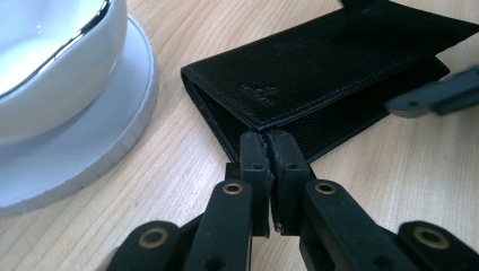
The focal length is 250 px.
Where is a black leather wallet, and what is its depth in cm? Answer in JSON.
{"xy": [308, 81], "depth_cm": 12.2}
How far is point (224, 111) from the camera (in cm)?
15.5
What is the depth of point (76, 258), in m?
0.123
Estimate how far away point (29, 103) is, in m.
0.091
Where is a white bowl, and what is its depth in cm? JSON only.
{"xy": [81, 35], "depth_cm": 9.5}
